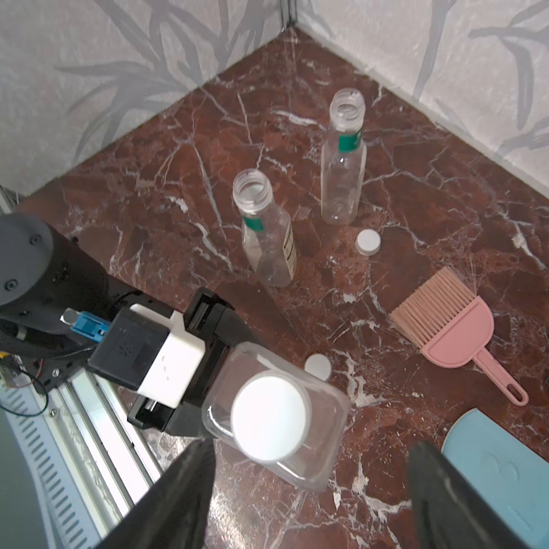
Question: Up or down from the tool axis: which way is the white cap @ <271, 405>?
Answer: Down.

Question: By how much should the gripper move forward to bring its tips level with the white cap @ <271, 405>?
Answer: 4.5 centimeters.

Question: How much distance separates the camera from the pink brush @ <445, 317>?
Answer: 45.6 centimeters.

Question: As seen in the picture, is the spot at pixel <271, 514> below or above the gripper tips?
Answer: Below.

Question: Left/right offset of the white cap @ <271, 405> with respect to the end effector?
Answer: Left by 1.9 centimeters.

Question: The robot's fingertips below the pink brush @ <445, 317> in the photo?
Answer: Yes.

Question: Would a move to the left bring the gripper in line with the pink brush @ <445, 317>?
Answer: No.

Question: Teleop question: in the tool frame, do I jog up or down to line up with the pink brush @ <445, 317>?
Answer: Down.

